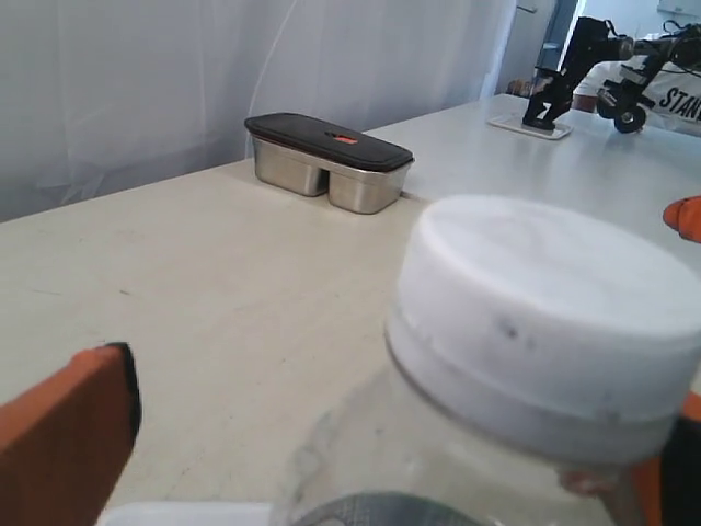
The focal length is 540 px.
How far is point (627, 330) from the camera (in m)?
0.06
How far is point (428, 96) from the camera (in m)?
1.41
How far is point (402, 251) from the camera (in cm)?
62.1
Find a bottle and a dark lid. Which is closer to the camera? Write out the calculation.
Bottle: at (543, 331), depth ≈ 6.4 cm
Dark lid: at (322, 139), depth ≈ 71.8 cm
Depths: 6.4 < 71.8
Answer: bottle
